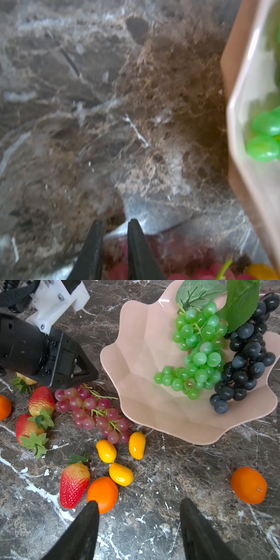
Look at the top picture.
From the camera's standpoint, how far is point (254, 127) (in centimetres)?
13.9

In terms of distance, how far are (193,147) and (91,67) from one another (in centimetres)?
9.0

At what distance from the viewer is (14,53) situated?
0.07 meters

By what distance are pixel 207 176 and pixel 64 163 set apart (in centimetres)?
10.9

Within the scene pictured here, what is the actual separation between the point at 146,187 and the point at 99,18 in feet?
0.34

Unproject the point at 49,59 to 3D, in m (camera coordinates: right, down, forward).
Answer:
(-0.050, -0.042, 0.080)

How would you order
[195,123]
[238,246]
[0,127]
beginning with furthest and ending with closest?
[238,246], [195,123], [0,127]

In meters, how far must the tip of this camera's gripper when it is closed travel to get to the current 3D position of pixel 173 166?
0.06

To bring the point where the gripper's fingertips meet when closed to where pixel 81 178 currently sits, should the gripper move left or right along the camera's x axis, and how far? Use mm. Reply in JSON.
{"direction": "left", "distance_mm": 19}

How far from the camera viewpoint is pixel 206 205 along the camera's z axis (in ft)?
0.44

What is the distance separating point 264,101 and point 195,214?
10.7cm

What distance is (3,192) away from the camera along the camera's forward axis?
0.07m

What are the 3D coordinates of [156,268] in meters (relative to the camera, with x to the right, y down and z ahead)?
(0.006, 0.046, 0.062)

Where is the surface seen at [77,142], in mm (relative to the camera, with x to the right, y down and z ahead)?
(-37, 1, 88)

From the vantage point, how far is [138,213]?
108mm

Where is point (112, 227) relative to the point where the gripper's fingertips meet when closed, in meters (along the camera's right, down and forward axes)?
(-0.003, 0.002, 0.007)

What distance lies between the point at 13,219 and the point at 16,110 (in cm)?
5.4

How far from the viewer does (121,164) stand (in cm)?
10.1

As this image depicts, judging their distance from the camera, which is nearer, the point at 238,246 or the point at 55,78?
the point at 55,78

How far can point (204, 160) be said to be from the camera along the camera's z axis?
0.433 ft

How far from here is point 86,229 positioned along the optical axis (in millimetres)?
92

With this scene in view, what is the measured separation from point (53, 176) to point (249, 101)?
0.16 metres

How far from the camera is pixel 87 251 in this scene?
0.07 meters

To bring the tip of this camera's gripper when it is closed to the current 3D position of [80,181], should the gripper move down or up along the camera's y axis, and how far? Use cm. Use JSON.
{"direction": "up", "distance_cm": 2.7}

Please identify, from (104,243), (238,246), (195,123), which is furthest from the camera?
(238,246)

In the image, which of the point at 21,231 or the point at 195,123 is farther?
the point at 195,123
